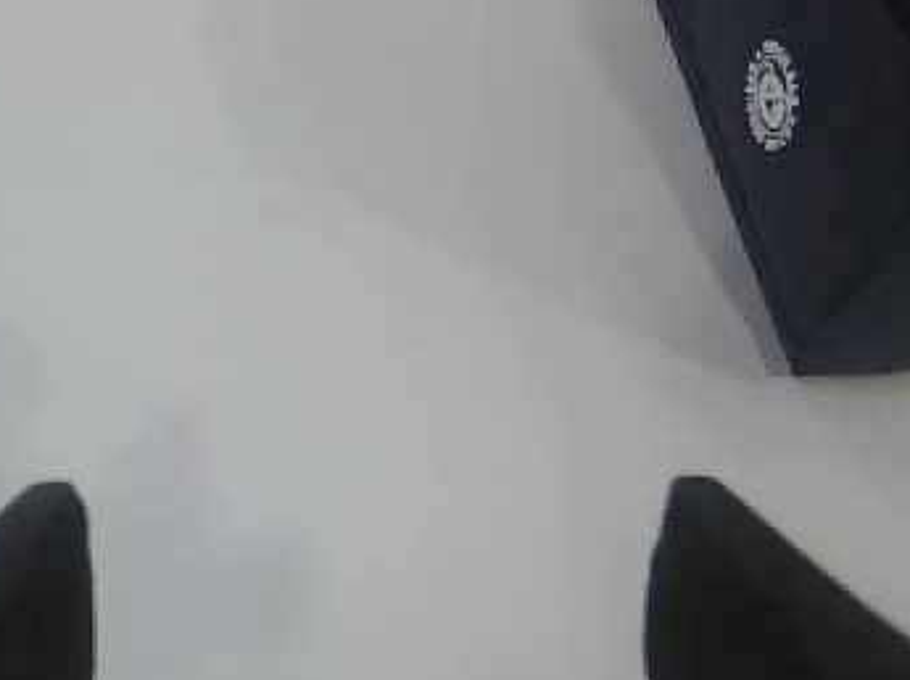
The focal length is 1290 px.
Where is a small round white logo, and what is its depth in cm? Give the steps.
Pixel: (776, 96)
Edge pixels: (772, 40), (772, 151)
Apparent size = 151 - 40 = 111 px
Real size ≈ 3.4 cm
Depth = focal length × real size / apparent size = 1290 × 3.4 / 111 = 39.5 cm
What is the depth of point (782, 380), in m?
0.409
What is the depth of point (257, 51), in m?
0.514
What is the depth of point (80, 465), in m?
0.404
